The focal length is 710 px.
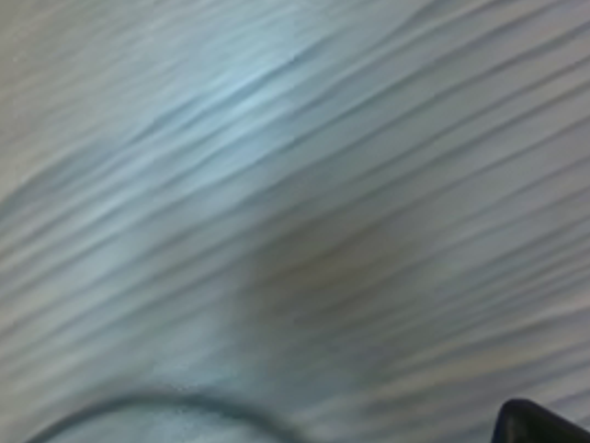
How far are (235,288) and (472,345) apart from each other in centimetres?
8.7

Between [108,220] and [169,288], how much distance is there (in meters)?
0.036

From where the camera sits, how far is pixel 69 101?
0.270 m

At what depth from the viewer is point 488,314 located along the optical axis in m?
0.279

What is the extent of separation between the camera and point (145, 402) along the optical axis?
277mm

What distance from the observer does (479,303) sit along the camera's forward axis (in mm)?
278

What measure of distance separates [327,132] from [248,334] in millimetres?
82

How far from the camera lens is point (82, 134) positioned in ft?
0.889

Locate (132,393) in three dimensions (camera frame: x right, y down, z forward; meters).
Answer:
(-0.064, 0.067, 0.277)

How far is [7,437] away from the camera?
0.907ft

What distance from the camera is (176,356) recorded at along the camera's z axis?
27.6 centimetres

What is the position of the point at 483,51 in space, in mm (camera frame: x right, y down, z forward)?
(67, -62, 273)

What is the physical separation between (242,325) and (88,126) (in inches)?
3.85

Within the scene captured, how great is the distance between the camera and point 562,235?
27.8 cm

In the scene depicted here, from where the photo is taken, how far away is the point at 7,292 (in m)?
0.273

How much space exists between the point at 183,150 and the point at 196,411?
10.1 cm

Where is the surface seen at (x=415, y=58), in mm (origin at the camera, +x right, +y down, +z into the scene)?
(43, -61, 273)

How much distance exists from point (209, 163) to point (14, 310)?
99mm
